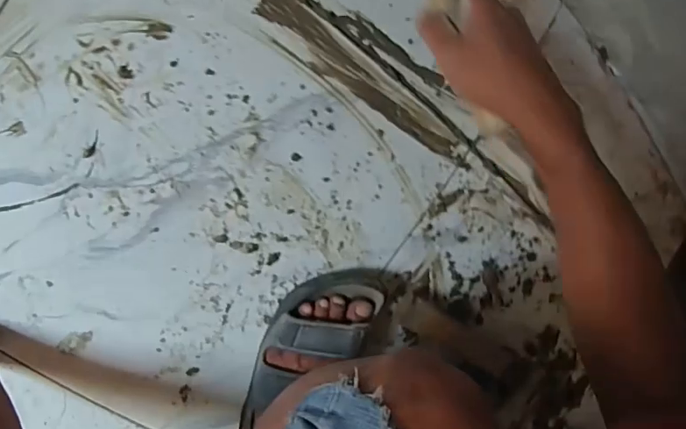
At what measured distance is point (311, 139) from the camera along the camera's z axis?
558mm

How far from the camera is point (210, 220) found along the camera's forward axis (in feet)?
1.791

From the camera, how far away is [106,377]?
55.8 centimetres

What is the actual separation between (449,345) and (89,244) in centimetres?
46.5

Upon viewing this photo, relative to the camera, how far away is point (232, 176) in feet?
1.775

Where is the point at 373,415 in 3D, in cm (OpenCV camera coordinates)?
(1.6, 9.5, 24.4)

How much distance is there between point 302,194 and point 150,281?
187 mm

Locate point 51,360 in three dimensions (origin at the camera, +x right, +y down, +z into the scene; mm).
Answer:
(-325, 170, 532)

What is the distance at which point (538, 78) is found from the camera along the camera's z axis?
12.98 inches

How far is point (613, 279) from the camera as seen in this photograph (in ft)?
1.017

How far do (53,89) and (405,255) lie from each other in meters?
0.433

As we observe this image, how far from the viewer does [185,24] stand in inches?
18.90

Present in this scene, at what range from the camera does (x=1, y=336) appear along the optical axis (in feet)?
1.657

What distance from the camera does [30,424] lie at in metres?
0.541

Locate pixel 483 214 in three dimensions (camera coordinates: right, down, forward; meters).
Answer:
(0.178, 0.001, 0.664)

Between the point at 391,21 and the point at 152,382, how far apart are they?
19.13 inches
